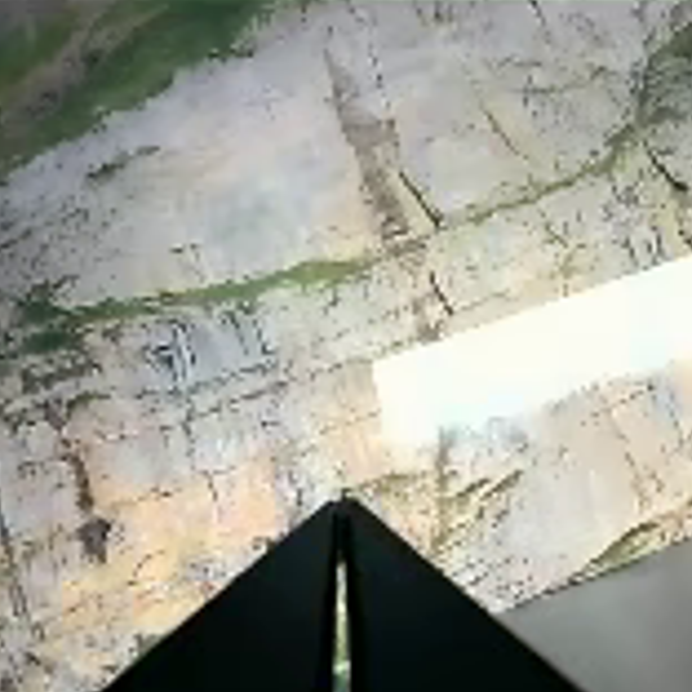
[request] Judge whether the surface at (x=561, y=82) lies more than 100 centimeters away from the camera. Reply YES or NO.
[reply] NO
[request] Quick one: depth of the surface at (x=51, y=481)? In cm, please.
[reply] 63.6 centimeters
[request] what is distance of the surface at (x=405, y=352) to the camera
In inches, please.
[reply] 25.9 inches
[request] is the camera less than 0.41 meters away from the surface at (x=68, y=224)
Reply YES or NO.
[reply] NO
